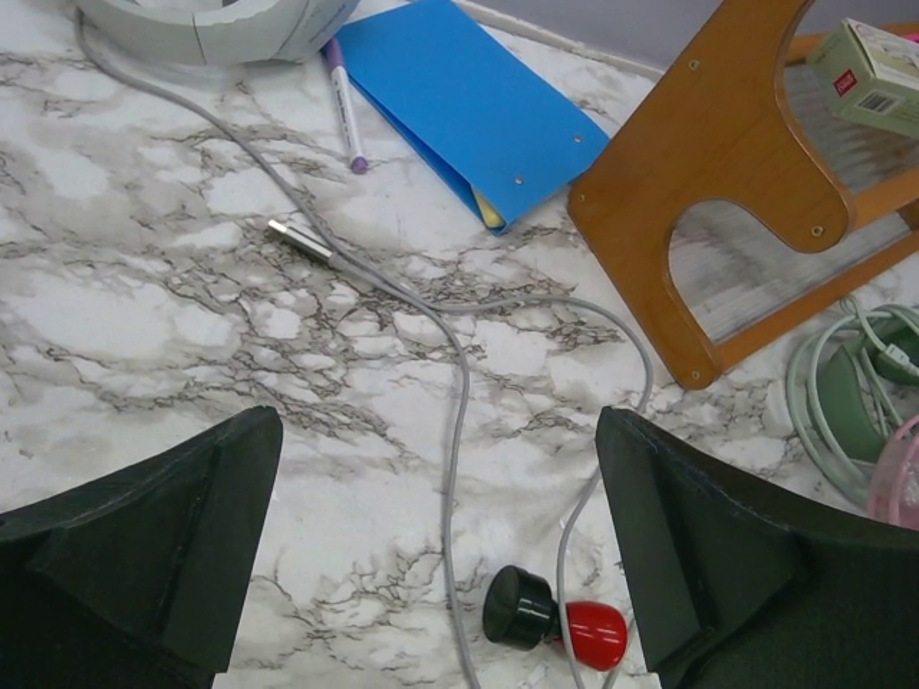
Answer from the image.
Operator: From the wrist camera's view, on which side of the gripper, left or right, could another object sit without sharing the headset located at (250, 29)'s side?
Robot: right
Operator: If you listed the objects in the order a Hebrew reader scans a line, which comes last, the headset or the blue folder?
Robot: the headset
